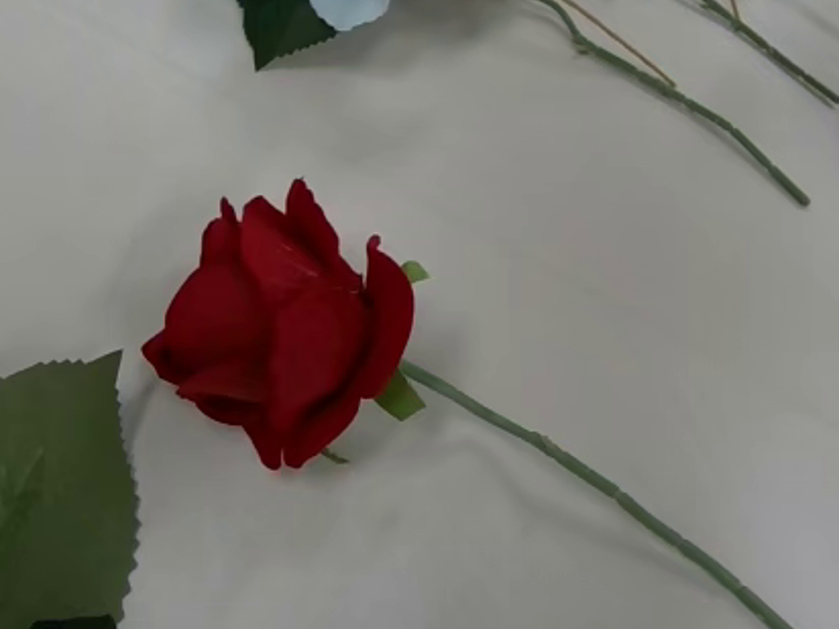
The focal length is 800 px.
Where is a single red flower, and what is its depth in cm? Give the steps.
Pixel: (284, 326)
Endpoints: (200, 254), (376, 398)
Size in the image = √((376 − 200)² + (398 − 254)²) = 227 px
Real size ≈ 7.2 cm
Distance from the camera = focal length × real size ÷ size in the image = 800 × 7.2 ÷ 227 = 25.4 cm
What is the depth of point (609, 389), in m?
0.352
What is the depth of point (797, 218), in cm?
46.8
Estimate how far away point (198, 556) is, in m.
0.256
